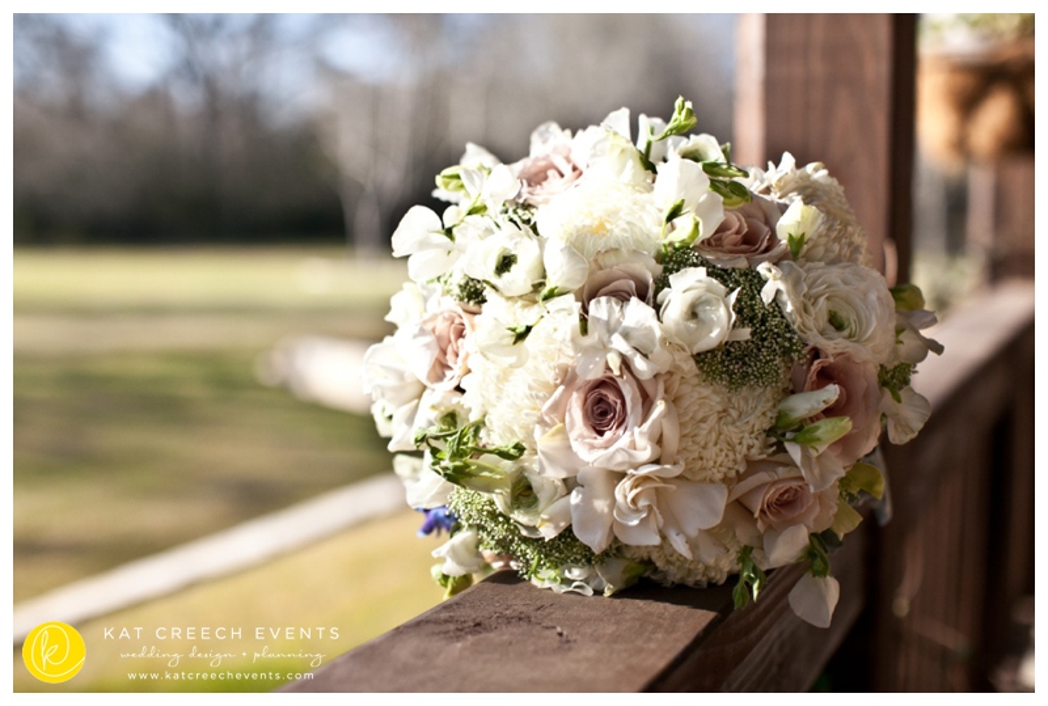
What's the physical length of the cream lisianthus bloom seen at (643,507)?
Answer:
7 cm
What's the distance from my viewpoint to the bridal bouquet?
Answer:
67 cm
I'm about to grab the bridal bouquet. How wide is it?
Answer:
27 cm
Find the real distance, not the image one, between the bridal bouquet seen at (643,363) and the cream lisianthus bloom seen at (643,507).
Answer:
7 cm
